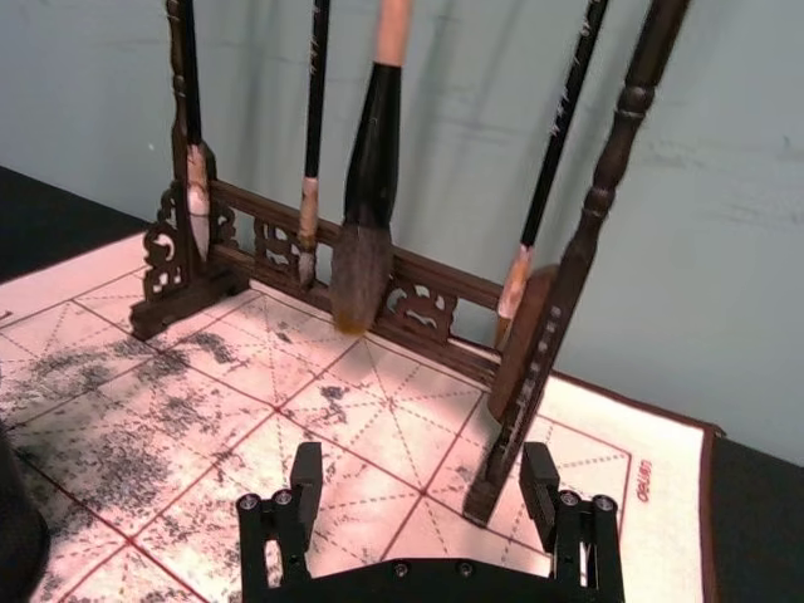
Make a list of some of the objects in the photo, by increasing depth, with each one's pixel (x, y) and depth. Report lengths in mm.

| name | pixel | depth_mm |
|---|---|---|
| large black calligraphy brush | [510, 299] | 234 |
| large black calligraphy brush | [363, 249] | 245 |
| white calligraphy practice mat | [137, 457] | 257 |
| large black calligraphy brush | [308, 220] | 275 |

